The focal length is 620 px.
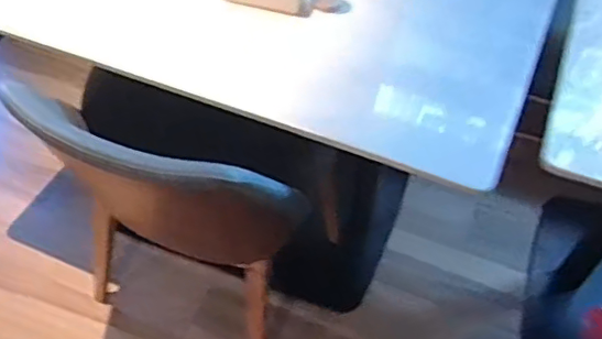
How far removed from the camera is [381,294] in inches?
75.64

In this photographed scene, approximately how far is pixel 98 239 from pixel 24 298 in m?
0.34

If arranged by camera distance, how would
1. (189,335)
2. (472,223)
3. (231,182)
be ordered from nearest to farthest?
(231,182), (189,335), (472,223)

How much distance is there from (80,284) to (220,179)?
3.214 feet

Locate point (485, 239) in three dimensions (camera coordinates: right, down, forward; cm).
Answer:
(54.9, 21.2, 187.5)

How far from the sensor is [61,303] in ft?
5.62

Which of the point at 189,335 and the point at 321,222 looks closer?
the point at 189,335

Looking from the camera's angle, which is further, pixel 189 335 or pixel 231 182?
pixel 189 335

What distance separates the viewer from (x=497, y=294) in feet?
5.99

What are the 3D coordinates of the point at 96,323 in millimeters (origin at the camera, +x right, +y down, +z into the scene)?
(-567, 425, 1659)

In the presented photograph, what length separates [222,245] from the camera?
135.5 centimetres

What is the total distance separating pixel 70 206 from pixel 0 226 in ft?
0.80

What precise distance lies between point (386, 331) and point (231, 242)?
0.78 m

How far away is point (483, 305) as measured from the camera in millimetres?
1842

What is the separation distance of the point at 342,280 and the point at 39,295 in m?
0.91

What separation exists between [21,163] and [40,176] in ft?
0.32

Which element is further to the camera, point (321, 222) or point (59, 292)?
point (321, 222)

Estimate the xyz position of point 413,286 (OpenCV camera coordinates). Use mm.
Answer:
(343, 362, 1901)

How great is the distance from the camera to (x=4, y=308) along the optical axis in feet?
5.61

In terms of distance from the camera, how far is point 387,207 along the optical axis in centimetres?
190.3

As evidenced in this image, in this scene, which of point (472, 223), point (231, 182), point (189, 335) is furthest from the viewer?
point (472, 223)

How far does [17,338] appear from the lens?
5.416 ft

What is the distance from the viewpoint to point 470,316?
1855 millimetres
